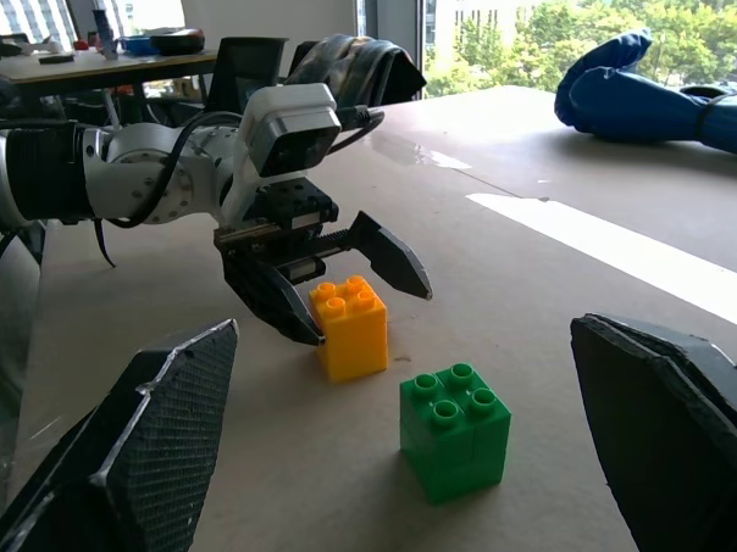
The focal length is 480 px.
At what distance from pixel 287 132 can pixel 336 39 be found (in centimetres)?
105.1

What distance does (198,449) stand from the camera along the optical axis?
3.08 inches

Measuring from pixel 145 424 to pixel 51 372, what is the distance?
25.4cm

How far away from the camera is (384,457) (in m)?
0.202

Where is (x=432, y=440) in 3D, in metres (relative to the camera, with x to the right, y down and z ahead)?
(0.023, 0.058, 0.169)

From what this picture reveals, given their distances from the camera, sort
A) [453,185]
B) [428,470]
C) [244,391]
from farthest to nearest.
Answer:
[453,185] > [244,391] > [428,470]

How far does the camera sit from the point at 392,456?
203mm

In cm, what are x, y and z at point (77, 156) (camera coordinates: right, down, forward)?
(-18.1, -7.4, 29.5)

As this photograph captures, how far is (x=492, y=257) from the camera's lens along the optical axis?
13.63 inches

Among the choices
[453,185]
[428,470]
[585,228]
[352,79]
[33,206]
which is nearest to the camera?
[428,470]

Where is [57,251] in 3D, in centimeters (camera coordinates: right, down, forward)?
(-25.9, -2.0, 39.5)

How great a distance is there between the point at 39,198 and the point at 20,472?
16.9 centimetres

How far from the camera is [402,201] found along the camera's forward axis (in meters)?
0.452

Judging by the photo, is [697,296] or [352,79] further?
[352,79]

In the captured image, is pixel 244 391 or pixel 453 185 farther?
pixel 453 185

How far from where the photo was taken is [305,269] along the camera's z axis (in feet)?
0.946

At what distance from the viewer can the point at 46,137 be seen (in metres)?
0.291

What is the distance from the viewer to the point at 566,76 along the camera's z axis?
0.616 m

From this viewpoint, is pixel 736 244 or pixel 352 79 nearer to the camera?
pixel 736 244

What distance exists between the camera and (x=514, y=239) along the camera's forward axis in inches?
14.55

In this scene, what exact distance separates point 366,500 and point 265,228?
153mm

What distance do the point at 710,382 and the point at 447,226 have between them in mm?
339

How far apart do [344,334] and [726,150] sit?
51.8 cm
